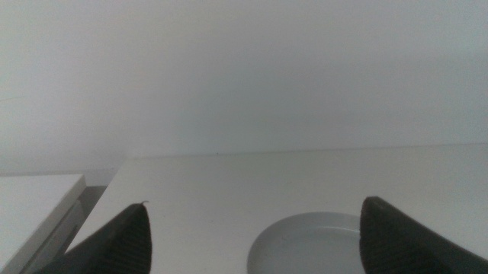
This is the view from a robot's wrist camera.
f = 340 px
With respect to the gripper, is the light grey bowl at (307,244) located on the left or on the right? Tell me briefly. -> Right, as far as I can tell.
If the hand keeps moving straight where it points, how far until the fingertips are level with the light grey bowl at (307,244)? Tell me briefly. -> About 23.6 cm, forward only.
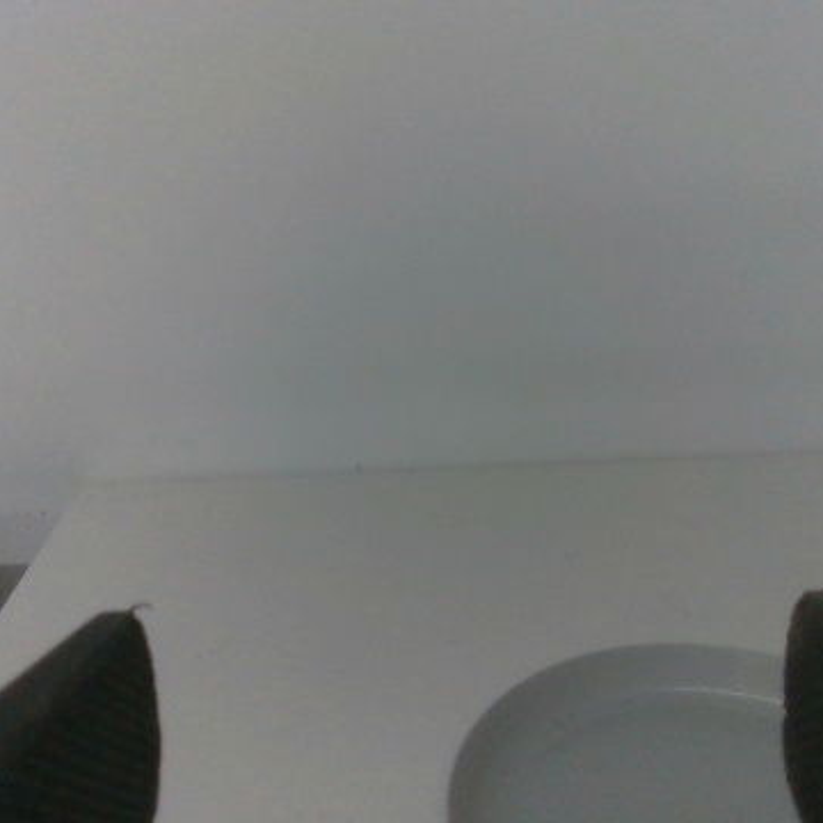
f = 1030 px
With respect to the gripper, is the light grey bowl at (632,739) located on the left or on the right? Tell me briefly. -> Right, as far as I can tell.
If the hand keeps moving straight where it points, how far until the fingertips are level with the light grey bowl at (632,739)? Tell me briefly. -> About 23.7 cm, forward only.
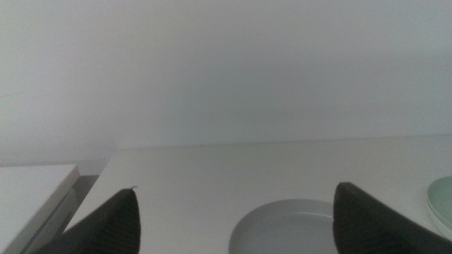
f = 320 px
With respect to the gripper, is the light grey bowl at (286,226) located on the left or on the right? Tell me briefly. -> Right, as far as I can tell.
If the hand keeps moving straight where it points, how far until the fingertips are level with the light grey bowl at (286,226)? Tell me briefly. -> About 24.0 cm, forward only.
